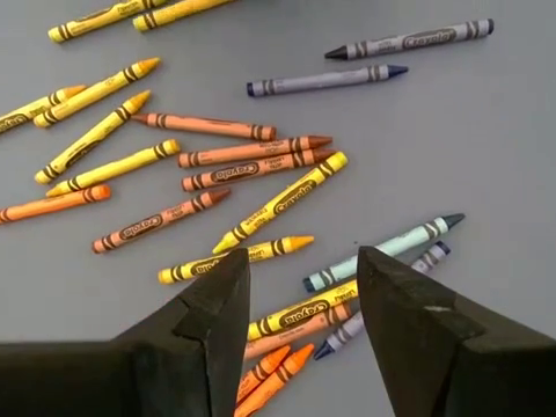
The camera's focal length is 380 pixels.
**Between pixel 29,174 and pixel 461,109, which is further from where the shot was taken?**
Pixel 29,174

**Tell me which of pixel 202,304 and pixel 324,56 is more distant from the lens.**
Pixel 324,56

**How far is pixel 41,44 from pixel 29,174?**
Approx. 0.091 metres

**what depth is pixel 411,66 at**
Approx. 0.217 metres

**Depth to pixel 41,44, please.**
Approx. 0.253 metres

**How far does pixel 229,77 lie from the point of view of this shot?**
Approx. 0.231 metres

